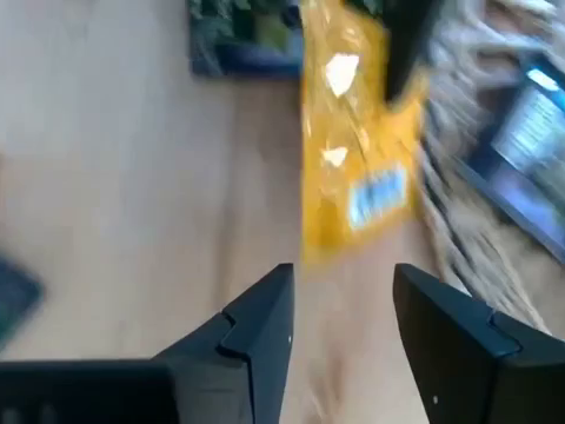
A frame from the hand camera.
If the robot visits the dark tea packet seen at (557, 165) first and then the yellow tea packet seen at (360, 133), which way does it travel between them, left or right? Left
Tap the dark tea packet seen at (557, 165) on its side farthest from the yellow tea packet seen at (360, 133). Does it scoot left or right as the camera sees it? Left
